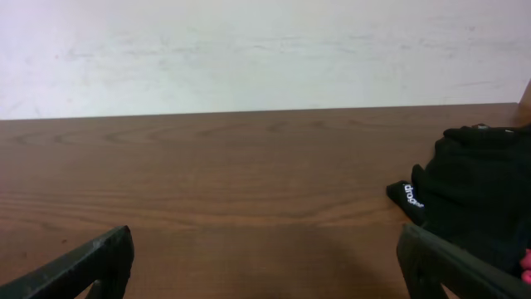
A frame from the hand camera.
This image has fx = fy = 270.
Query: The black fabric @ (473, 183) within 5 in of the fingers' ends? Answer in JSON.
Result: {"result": false}
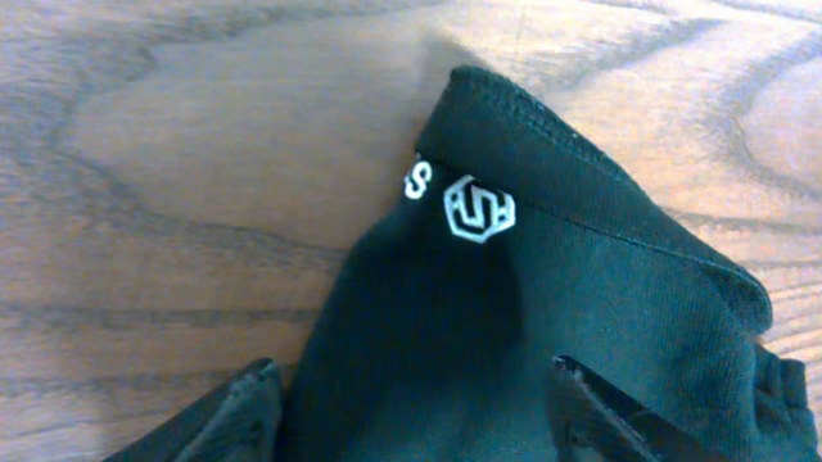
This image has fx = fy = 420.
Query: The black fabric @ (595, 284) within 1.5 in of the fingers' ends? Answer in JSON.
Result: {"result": false}
